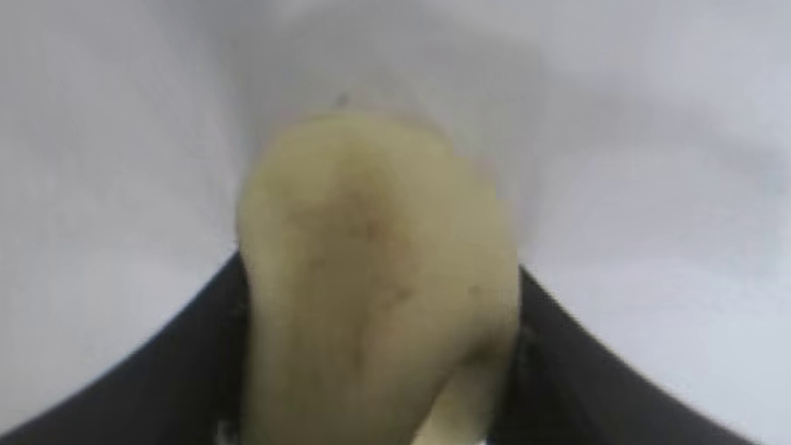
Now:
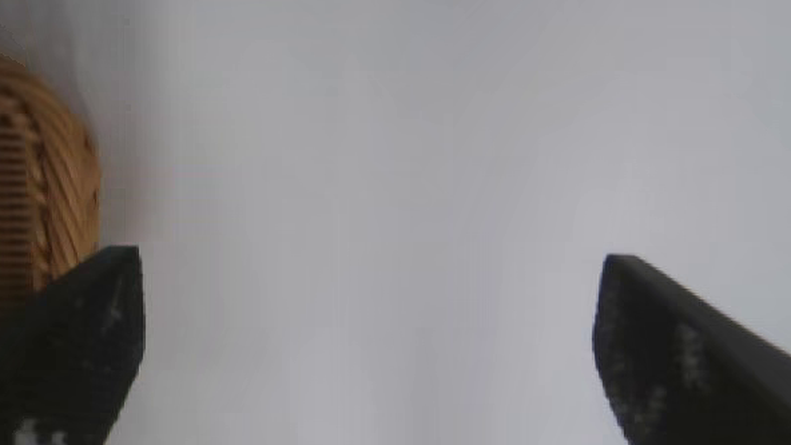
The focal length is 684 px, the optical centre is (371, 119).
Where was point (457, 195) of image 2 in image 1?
[392, 51]
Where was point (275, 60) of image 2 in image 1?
out of view
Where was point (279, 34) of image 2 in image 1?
out of view
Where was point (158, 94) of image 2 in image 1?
out of view
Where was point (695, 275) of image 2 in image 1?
out of view
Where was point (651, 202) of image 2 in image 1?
out of view
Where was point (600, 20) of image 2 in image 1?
out of view
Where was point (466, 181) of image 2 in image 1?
[409, 10]
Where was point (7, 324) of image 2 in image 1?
on the gripper
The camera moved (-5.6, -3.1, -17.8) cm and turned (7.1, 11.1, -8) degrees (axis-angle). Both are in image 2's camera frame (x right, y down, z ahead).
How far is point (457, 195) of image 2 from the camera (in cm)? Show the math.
Match in image 1: (392, 51)
Lens distortion: small
Without the rotation = (392, 51) rotated by (-7.1, -11.1, 8) degrees = (262, 130)
Disparity in x = 262 - 457 = -195 px
Pixels from centre = 262 - 371 = -109 px
Depth = (focal length × move right - pixels from centre × move ahead) / disparity = (684 × (-5.6) - (-109) × (-17.8)) / (-195) = (-3830.4 - 1940.2) / (-195) = -5770.6 / (-195) = 29.6 cm
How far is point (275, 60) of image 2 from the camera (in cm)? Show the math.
Match in image 1: out of view, so can't triangulate
Depth ≈ 29.5 cm
